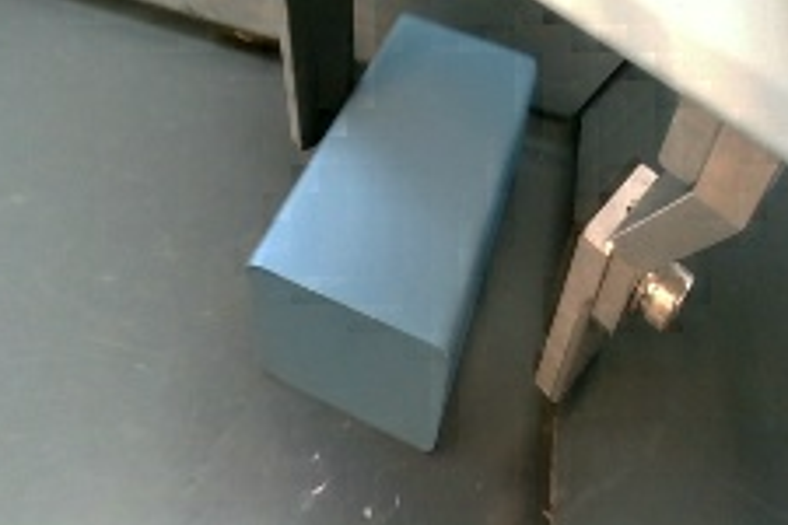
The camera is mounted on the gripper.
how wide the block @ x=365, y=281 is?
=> Maybe 51 mm.
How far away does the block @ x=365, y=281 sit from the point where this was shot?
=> 124 mm.
